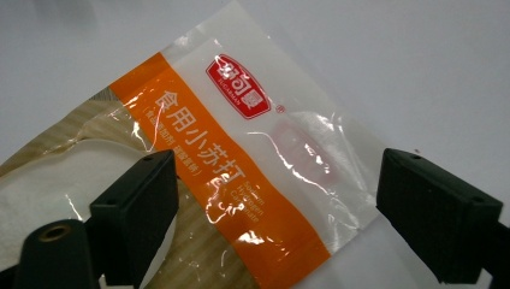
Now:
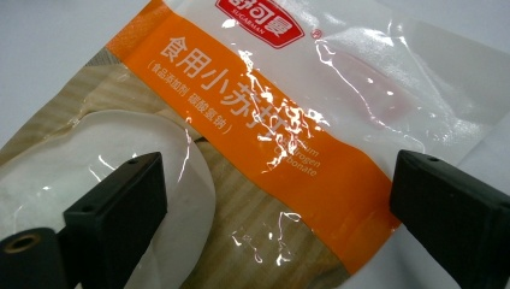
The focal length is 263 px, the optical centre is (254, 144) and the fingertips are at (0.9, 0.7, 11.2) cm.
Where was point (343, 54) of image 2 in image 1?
[297, 129]
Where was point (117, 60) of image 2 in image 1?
[116, 98]
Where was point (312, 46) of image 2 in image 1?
[275, 119]
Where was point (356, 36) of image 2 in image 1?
[309, 117]
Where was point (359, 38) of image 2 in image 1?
[311, 119]
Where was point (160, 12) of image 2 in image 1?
[159, 66]
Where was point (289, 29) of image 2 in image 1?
[259, 103]
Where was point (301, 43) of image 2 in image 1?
[266, 116]
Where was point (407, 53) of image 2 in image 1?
[341, 138]
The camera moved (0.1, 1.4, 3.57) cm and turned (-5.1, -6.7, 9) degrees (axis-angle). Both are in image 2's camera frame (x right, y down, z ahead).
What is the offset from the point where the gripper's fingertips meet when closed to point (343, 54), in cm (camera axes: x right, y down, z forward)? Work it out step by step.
Match in image 1: (297, 129)
Lens distortion: small
With the camera's turn undone = (297, 129) rotated by (5.1, 6.7, -9) degrees = (325, 95)
Shift in y = 95 − 54 = 41 px
Pixels from centre = 95 − 144 = -49 px
Depth = (focal length × move down − pixels from centre × move ahead) ÷ shift = (263 × 1.4 − (-49) × 3.57) ÷ 41 = (368.2 − (-174.93)) ÷ 41 = 543.13 ÷ 41 = 13.2 cm
Right of the camera = (x − centre x) × depth ÷ focal length = (343 − 254) × 13.2 ÷ 263 = 4.5 cm
Down from the camera = (y − centre y) × depth ÷ focal length = (54 − 144) × 13.2 ÷ 263 = -4.5 cm
From the fingertips = (right, down, depth) − fingertips = (4.5, -4.5, 13.2) − (0.9, 0.7, 11.2) = (3.6, -5.2, 2.0) cm
Would the fingertips close on that exact spot? no
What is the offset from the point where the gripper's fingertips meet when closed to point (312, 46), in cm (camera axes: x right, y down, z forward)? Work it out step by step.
Match in image 1: (275, 119)
Lens distortion: small
With the camera's turn undone = (275, 119) rotated by (5.1, 6.7, -9) degrees = (301, 89)
Shift in y = 89 − 46 = 43 px
Pixels from centre = 89 − 144 = -55 px
Depth = (focal length × move down − pixels from centre × move ahead) ÷ shift = (263 × 1.4 − (-55) × 3.57) ÷ 43 = (368.2 − (-196.35)) ÷ 43 = 564.55 ÷ 43 = 13.1 cm
Right of the camera = (x − centre x) × depth ÷ focal length = (312 − 254) × 13.1 ÷ 263 = 2.9 cm
Down from the camera = (y − centre y) × depth ÷ focal length = (46 − 144) × 13.1 ÷ 263 = -4.9 cm
From the fingertips = (right, down, depth) − fingertips = (2.9, -4.9, 13.1) − (0.9, 0.7, 11.2) = (2.0, -5.6, 1.9) cm
Would the fingertips close on that exact spot? no
